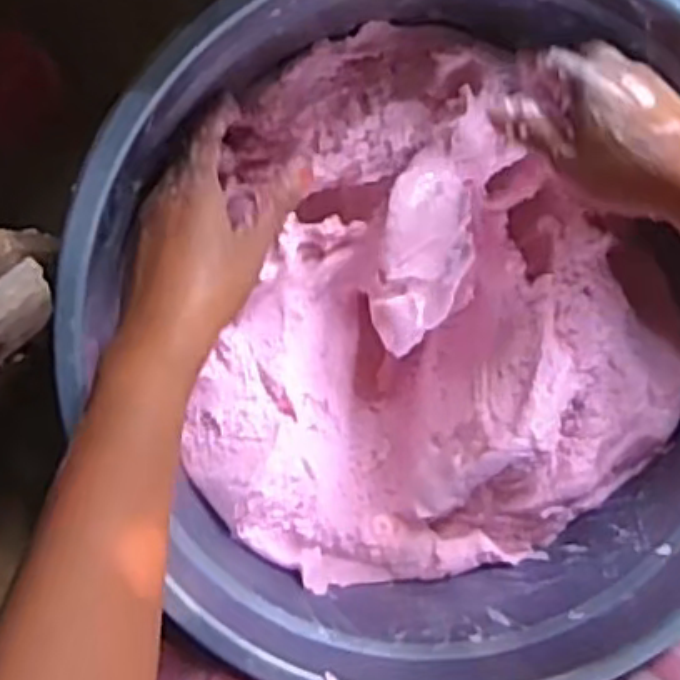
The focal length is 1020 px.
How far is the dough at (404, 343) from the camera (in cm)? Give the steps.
Edge pixels: (426, 27), (426, 580)
Actual size ≈ 34.3 cm
Apparent size = 580 - 27 = 553 px
Depth = focal length * actual size / apparent size = 1020 * 34.3 / 553 = 63.3 cm
